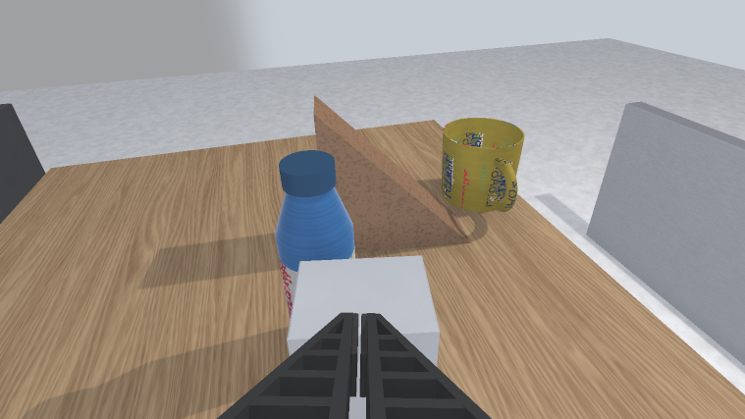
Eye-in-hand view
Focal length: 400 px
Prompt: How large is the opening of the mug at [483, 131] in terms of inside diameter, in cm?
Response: 8

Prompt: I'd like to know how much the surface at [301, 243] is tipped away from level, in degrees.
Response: 71

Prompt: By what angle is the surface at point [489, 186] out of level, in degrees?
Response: 87

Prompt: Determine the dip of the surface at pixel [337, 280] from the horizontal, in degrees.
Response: 0

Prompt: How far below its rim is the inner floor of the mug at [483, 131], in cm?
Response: 7

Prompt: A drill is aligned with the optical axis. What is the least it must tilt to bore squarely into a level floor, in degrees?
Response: 56

